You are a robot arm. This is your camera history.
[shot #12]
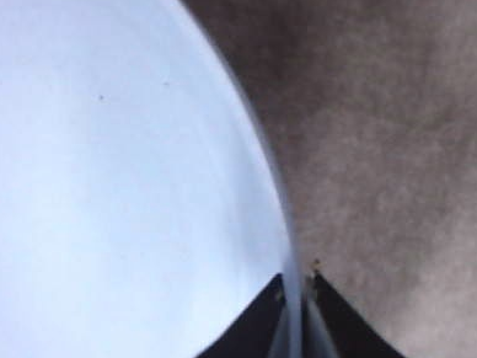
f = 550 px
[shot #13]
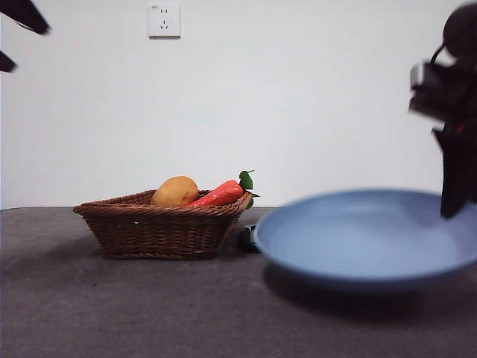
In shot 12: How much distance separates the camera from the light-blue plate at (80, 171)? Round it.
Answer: Roughly 7 inches.
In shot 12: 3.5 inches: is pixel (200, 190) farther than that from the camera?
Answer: Yes.
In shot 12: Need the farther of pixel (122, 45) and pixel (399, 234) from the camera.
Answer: Pixel (399, 234).
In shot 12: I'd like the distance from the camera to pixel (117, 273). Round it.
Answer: Roughly 7 inches.
